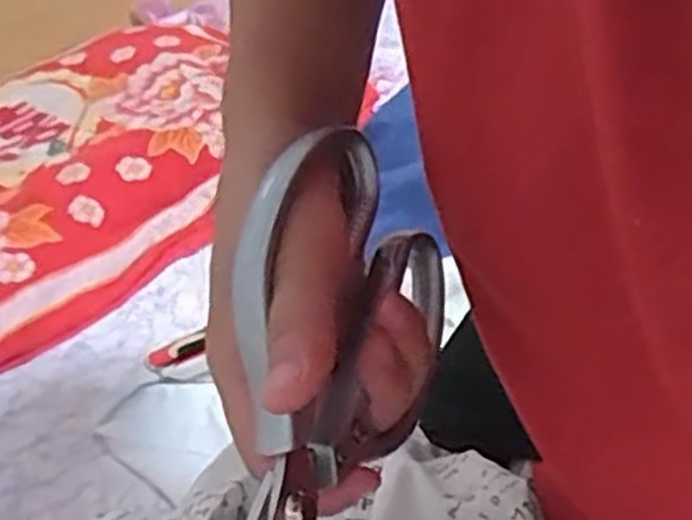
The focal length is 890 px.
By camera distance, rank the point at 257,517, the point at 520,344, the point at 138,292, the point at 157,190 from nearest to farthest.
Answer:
the point at 257,517, the point at 520,344, the point at 138,292, the point at 157,190

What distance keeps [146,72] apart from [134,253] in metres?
0.33

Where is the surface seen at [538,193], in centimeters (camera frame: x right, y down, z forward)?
(5.5, -1.8, 25.1)

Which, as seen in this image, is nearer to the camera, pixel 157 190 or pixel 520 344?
pixel 520 344

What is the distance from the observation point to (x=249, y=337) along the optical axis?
25.4cm

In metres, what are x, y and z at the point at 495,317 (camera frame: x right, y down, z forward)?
(0.050, 0.019, 0.290)

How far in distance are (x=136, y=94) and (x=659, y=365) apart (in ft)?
2.86

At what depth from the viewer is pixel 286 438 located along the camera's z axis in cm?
25.2

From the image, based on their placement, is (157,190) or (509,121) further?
(157,190)

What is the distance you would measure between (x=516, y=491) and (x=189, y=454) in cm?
31.5

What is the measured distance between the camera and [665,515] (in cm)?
23.9

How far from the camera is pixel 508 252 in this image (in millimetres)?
271

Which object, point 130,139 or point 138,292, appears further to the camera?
point 130,139

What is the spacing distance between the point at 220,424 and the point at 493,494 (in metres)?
0.31

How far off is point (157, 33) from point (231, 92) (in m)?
0.83

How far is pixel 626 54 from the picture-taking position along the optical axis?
205mm

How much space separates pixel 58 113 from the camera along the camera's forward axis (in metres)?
1.00

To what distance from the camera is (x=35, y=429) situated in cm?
63.0

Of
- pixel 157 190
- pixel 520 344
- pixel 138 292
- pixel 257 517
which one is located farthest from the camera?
pixel 157 190

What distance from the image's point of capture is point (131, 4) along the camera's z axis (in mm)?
1181

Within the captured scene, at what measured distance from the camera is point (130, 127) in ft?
3.10

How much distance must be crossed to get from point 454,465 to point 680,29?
0.745ft

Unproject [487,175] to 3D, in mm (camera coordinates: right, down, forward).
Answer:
(43, -25, 267)
